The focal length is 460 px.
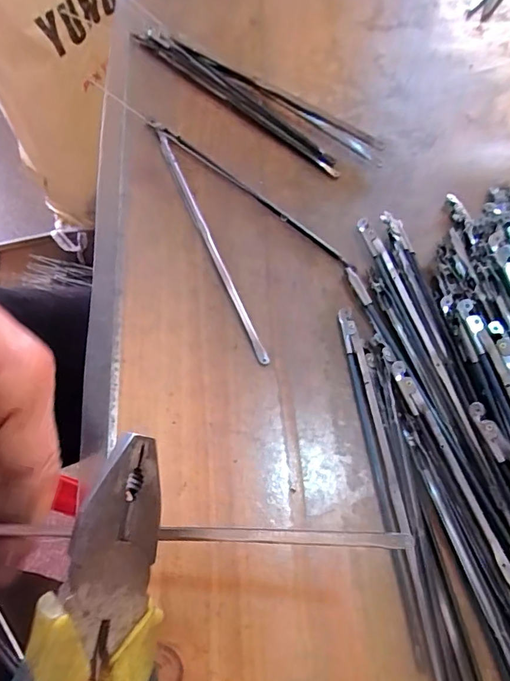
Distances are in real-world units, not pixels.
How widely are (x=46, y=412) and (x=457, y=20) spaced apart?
1.397 ft

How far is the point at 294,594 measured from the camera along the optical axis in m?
0.18

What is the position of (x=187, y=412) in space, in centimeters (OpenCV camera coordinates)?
(-3.5, 3.8, 22.7)

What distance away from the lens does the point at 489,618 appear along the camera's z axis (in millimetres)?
180

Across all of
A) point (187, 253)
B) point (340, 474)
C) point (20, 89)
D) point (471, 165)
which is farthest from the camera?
point (20, 89)

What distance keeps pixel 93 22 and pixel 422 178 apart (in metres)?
0.69

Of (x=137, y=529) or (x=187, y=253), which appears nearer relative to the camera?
(x=137, y=529)

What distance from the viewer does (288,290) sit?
0.867 ft

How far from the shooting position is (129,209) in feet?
0.96

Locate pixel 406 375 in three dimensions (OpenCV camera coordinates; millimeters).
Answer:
(74, 20, 226)

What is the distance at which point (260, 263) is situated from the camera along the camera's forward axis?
0.884ft

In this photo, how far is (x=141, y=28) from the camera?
14.26 inches

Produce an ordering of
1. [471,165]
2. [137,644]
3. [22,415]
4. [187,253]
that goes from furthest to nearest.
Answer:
[471,165]
[187,253]
[22,415]
[137,644]

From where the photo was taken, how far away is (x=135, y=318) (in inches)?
9.99

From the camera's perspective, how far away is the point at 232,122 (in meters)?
0.34

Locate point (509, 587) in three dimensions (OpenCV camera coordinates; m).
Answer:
(0.107, 0.105, 0.183)

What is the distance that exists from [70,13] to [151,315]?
26.75 inches

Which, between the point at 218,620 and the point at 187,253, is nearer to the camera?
the point at 218,620

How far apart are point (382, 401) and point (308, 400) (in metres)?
0.04

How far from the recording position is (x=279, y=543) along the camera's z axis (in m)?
0.19

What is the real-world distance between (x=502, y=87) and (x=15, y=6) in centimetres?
63.4

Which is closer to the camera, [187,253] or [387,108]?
[187,253]

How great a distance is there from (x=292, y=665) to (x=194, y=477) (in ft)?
0.29
